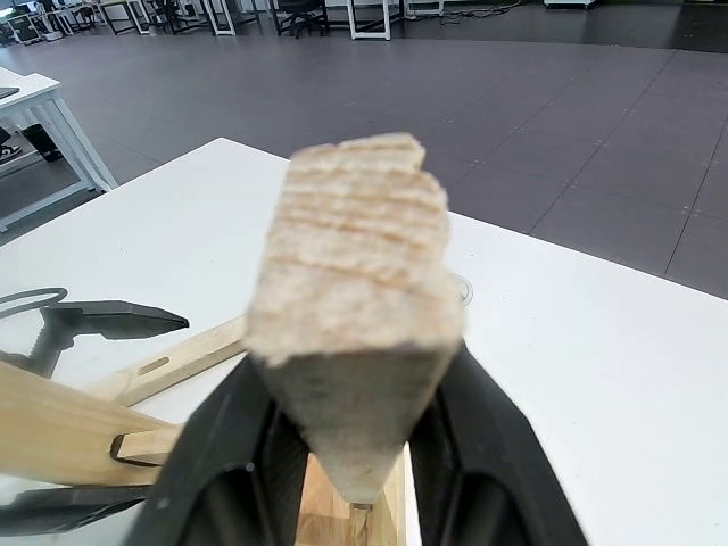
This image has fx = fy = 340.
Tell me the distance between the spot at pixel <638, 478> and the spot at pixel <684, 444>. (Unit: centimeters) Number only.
4.8

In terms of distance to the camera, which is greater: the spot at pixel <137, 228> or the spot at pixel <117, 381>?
spot at pixel <137, 228>

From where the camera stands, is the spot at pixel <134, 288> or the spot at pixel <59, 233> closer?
spot at pixel <134, 288>

